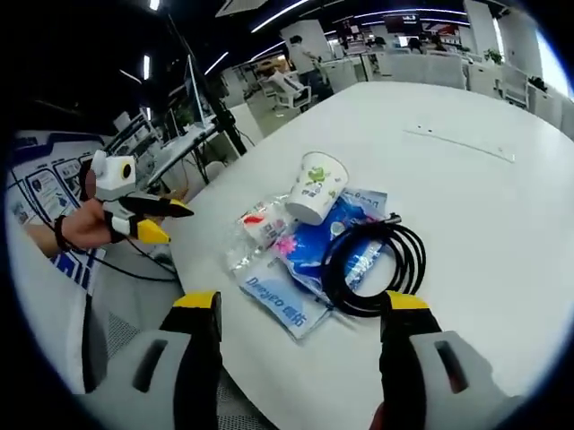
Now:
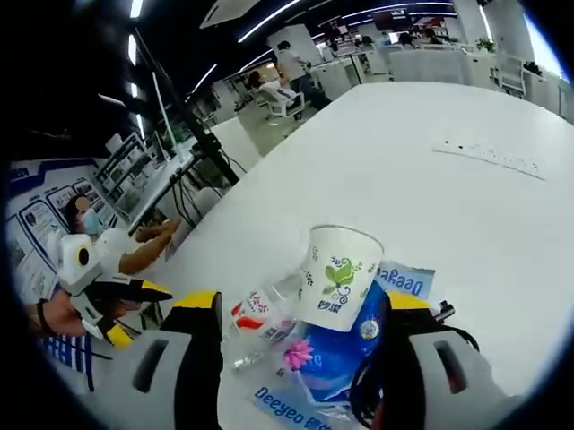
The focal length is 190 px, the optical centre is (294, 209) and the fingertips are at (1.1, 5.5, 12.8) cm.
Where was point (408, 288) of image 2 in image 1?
[367, 204]
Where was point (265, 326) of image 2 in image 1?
[264, 221]
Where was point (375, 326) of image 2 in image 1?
[342, 227]
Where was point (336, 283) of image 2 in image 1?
[313, 180]
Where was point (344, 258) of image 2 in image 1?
[319, 167]
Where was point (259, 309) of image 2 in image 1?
[261, 210]
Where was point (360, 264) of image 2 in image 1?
[329, 173]
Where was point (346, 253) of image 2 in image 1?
[321, 165]
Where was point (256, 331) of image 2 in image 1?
[258, 225]
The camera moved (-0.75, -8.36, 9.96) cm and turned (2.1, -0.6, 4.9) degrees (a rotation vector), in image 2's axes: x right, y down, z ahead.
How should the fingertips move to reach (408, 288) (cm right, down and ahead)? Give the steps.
In image 1: (367, 204)
Lens distortion: too large to triangulate
Estimated depth ≈ 14.5 cm
Right of the camera ≈ 10.7 cm
Down from the camera ≈ 7.4 cm
From the fingertips = (right, down, depth) - fingertips = (10.7, 7.4, 14.5) - (1.1, 5.5, 12.8) = (9.6, 1.9, 1.7) cm
Would the fingertips close on that exact spot? no
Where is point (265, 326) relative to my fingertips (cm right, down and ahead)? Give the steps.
In image 1: (264, 221)
Lens distortion: too large to triangulate
Estimated depth ≈ 15.7 cm
Right of the camera ≈ -2.9 cm
Down from the camera ≈ 11.3 cm
From the fingertips = (right, down, depth) - fingertips = (-2.9, 11.3, 15.7) - (1.1, 5.5, 12.8) = (-4.0, 5.8, 2.9) cm
Would the fingertips close on that exact spot? no
